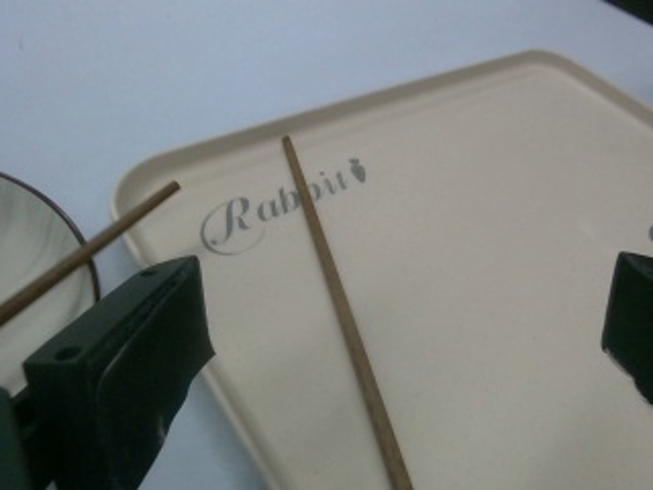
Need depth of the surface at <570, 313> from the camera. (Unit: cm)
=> 20.6 cm
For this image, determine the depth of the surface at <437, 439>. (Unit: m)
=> 0.162 m
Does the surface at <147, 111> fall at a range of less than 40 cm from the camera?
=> yes
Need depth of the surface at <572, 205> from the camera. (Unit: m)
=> 0.257 m
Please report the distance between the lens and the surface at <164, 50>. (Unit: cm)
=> 31.0 cm
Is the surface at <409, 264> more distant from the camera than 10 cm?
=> yes
